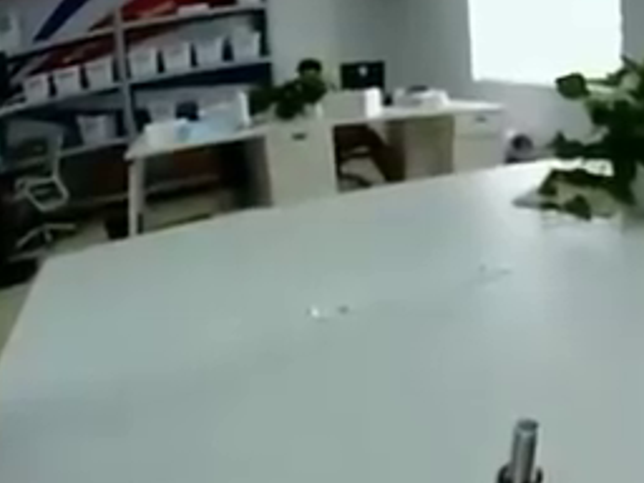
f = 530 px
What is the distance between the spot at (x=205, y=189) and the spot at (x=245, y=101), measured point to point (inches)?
~59.8 in
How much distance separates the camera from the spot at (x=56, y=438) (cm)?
~46.3 cm
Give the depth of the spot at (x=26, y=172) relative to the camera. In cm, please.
~414.8 cm
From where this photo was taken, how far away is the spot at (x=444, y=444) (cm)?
~40.5 cm
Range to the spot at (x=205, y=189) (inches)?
~182.2 in
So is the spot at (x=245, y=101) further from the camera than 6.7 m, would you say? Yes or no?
no
